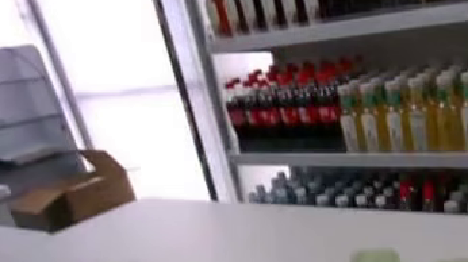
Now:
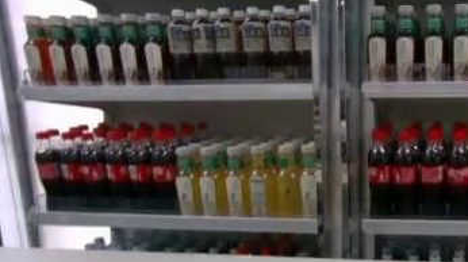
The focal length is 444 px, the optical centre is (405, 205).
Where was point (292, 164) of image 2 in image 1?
[452, 95]
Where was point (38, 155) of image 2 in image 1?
[228, 104]
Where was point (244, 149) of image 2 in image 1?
[401, 82]
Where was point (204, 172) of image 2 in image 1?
[365, 109]
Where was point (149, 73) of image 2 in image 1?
[307, 13]
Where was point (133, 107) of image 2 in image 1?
[297, 48]
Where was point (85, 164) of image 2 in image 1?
[264, 109]
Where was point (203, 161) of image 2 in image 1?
[363, 98]
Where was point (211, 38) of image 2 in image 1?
out of view
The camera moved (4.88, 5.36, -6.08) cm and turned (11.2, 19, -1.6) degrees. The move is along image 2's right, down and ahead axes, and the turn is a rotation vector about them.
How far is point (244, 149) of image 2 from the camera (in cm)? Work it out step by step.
In image 1: (401, 82)
Lens distortion: small
With the camera's turn undone = (401, 82) rotated by (-11.2, -19, 1.6) degrees = (252, 166)
Parallax in y = 166 - 149 = 17 px
Pixels from centre = 166 - 205 = -39 px
Depth = (focal length * move down - pixels from centre * move ahead) / parallax = (444 * 5.36 - (-39) * (-6.08)) / 17 = (2379.84 - 237.12) / 17 = 2142.72 / 17 = 126.0 cm
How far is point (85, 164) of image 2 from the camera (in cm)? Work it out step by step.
In image 1: (264, 109)
Lens distortion: small
With the camera's turn undone = (264, 109) rotated by (-11.2, -19, 1.6) degrees = (84, 182)
Parallax in y = 182 - 164 = 18 px
Pixels from centre = 182 - 205 = -23 px
Depth = (focal length * move down - pixels from centre * move ahead) / parallax = (444 * 5.36 - (-23) * (-6.08)) / 18 = (2379.84 - 139.84) / 18 = 2240 / 18 = 124.4 cm
